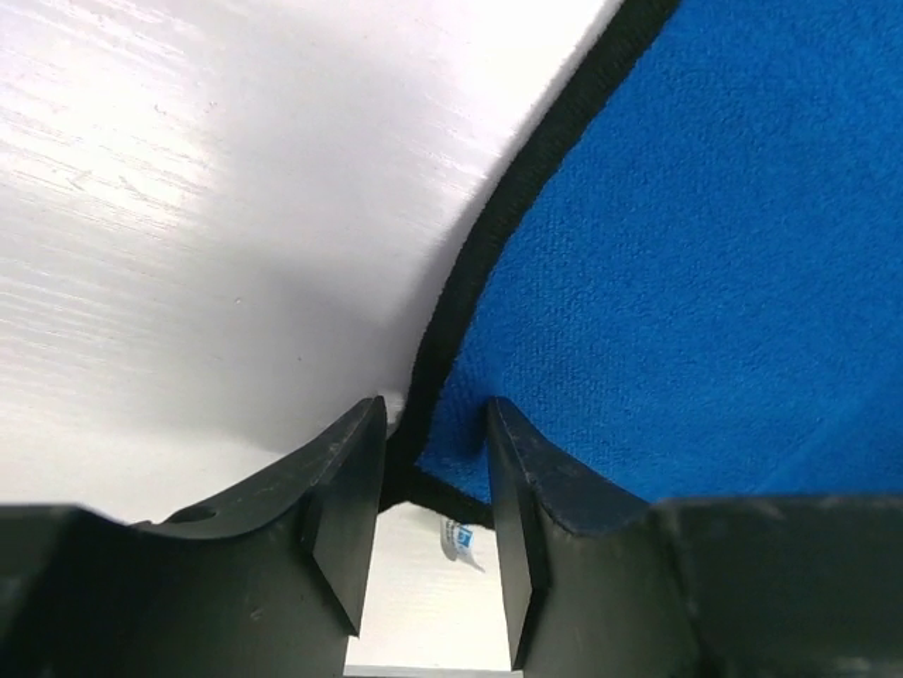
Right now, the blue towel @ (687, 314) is 7.6 centimeters from the gripper tips.
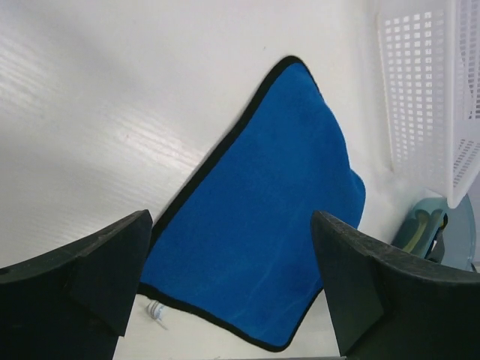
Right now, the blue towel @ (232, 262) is 16.7 centimeters from the gripper tips.
